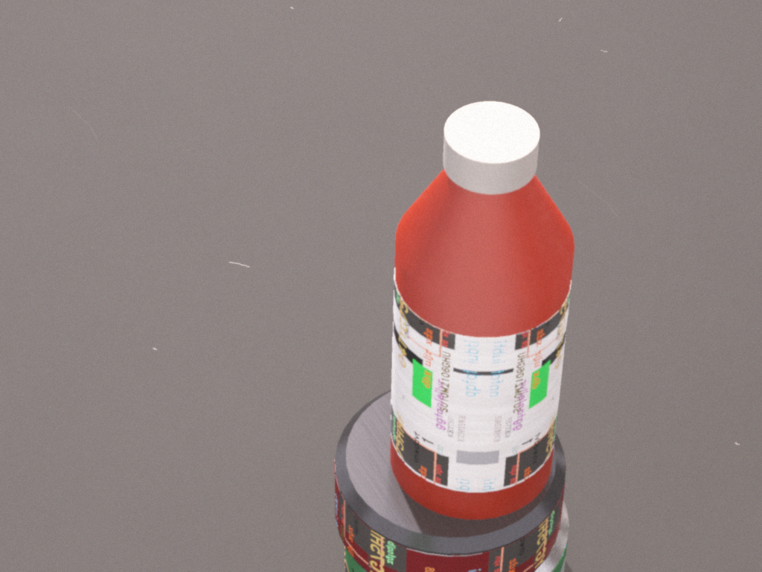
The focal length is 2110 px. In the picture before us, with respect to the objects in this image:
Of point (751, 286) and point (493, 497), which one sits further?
point (751, 286)

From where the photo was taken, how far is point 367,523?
2.468 ft

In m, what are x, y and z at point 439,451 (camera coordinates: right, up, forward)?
(0.020, -0.057, 0.728)

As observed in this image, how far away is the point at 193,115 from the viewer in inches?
40.10

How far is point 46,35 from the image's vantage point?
3.484 feet

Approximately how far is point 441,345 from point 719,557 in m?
0.196

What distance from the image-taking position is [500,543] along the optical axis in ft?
2.447

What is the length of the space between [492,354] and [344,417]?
0.198m

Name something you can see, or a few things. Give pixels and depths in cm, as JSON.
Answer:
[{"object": "bottle", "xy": [479, 322], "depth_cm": 68.0}]

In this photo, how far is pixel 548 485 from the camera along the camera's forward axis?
761 mm

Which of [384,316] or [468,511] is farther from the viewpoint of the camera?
[384,316]

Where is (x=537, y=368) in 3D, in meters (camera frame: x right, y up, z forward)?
(0.052, -0.027, 0.704)

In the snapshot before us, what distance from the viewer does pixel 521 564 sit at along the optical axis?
0.760 m

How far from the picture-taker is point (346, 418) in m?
0.878

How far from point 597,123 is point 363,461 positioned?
30.8 cm

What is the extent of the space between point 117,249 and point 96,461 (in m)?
0.126

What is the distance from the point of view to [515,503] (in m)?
0.749

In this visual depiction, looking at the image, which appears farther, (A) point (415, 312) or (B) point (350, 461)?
(B) point (350, 461)
